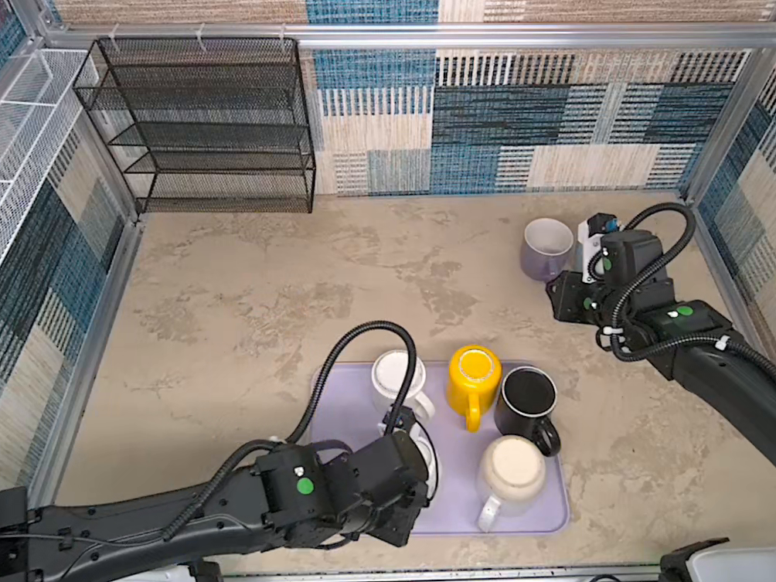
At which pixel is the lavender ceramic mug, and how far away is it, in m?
(547, 243), 1.106 m
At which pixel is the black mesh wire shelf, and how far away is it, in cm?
(192, 124), 112.6 cm
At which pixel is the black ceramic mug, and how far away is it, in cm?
(528, 394), 84.8 cm
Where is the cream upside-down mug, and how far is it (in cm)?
(513, 467), 78.8 cm
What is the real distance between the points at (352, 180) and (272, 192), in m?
0.174
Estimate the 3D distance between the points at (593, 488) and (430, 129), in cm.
69.2
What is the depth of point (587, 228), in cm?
79.0
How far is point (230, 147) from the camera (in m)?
1.166
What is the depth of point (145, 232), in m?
1.212
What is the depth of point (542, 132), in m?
1.165
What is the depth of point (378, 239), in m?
1.166
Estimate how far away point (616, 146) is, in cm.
119.0
